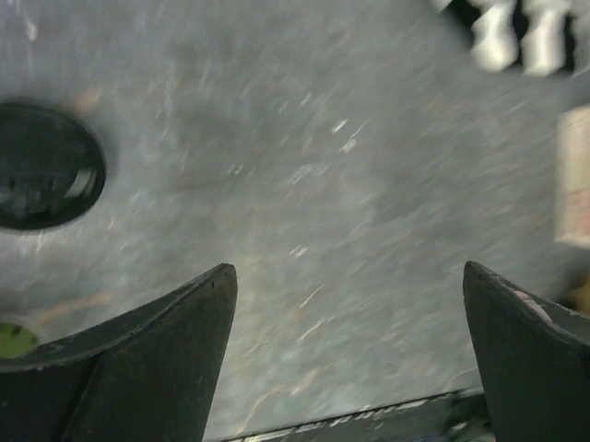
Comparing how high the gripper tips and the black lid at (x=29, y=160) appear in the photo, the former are lower.
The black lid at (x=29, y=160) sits 0.280 m from the gripper's fingertips.
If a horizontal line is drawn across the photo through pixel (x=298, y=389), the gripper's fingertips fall above it.
